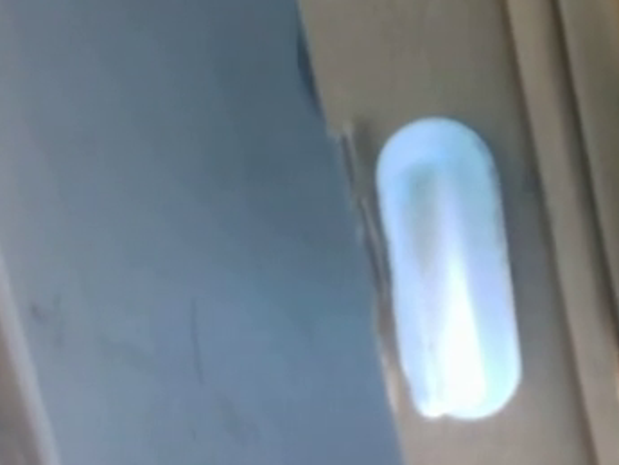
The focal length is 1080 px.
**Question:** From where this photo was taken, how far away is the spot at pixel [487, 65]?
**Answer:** 12.9 centimetres

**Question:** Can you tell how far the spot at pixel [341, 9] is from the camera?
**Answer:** 13.4 centimetres

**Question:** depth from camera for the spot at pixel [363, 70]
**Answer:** 13.5 centimetres

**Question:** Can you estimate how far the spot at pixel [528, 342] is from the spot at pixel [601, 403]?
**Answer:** 1.1 centimetres

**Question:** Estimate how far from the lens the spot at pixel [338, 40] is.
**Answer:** 13.5 centimetres

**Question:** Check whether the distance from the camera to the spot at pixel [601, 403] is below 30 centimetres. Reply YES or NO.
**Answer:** YES

